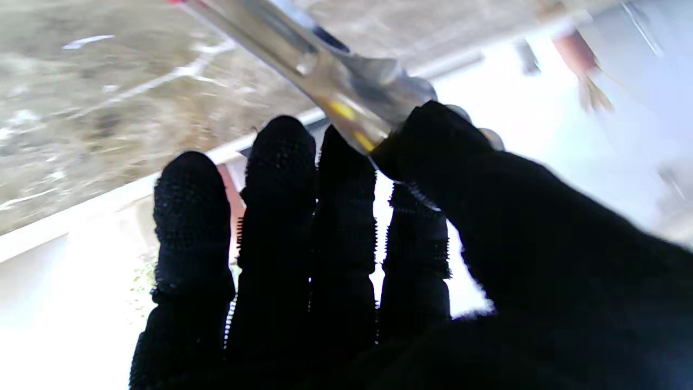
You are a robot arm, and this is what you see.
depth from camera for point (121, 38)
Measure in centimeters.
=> 19.9
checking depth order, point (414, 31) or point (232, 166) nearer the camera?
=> point (414, 31)
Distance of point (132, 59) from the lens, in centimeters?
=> 22.1
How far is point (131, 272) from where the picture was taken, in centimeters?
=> 44.8
